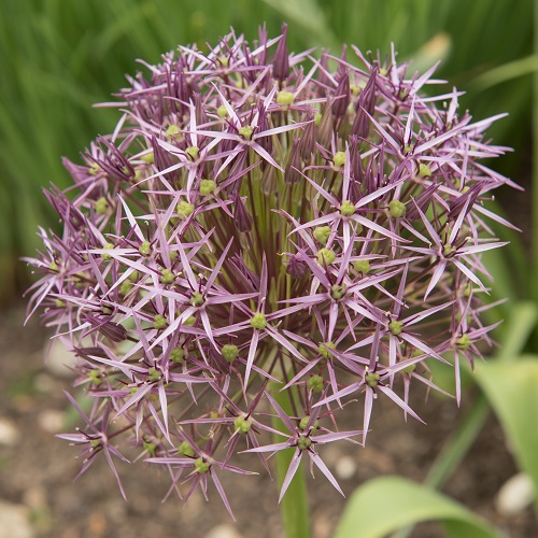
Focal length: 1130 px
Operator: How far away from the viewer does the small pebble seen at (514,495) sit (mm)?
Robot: Somewhere near 645 mm.
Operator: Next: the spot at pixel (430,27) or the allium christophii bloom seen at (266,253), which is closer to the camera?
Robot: Going with the allium christophii bloom seen at (266,253).
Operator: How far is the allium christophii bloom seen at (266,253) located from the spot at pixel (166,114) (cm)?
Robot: approx 6.6 cm
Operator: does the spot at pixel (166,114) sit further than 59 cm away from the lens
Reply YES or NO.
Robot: NO
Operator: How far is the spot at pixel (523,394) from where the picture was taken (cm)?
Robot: It's roughly 53.5 cm from the lens.
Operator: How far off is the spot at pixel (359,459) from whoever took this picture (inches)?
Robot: 27.8 in, roughly.
